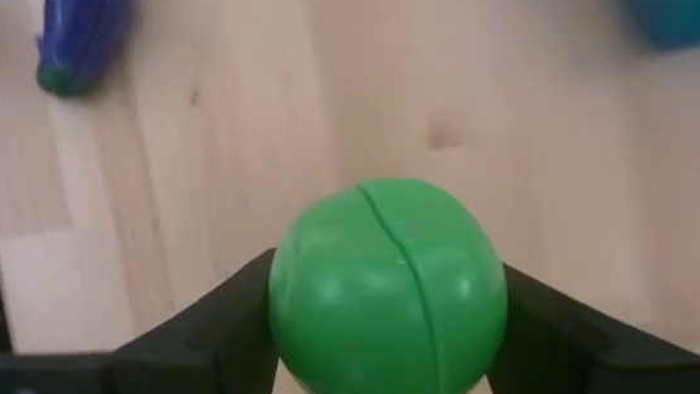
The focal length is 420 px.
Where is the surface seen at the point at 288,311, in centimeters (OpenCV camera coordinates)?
(-1.2, 2.1, 7.7)

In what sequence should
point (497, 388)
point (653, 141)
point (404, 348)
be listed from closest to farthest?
point (404, 348)
point (497, 388)
point (653, 141)

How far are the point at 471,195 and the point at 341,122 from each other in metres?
0.076

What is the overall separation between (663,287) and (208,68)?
10.11 inches

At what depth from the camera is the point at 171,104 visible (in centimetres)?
21.7

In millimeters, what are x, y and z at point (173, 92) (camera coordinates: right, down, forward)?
(-93, -54, 216)

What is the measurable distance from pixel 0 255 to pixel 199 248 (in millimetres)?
114

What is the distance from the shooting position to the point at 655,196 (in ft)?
0.686

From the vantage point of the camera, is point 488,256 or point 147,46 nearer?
point 488,256

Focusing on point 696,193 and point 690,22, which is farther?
point 696,193

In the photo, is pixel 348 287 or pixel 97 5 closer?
pixel 348 287

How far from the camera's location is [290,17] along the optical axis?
0.211 meters

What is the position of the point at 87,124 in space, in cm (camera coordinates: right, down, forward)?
(-14.0, -3.9, 21.9)

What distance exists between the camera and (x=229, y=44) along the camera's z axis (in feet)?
0.701

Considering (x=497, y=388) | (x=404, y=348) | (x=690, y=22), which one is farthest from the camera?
(x=690, y=22)

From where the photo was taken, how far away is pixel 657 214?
0.687 ft

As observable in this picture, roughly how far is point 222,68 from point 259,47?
0.022 m

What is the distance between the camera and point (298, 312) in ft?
0.248

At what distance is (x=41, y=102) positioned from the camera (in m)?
0.220

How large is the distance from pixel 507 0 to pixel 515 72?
0.115 feet

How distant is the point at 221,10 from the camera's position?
0.213 meters

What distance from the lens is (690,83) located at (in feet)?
0.674

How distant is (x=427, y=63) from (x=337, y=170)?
70 mm
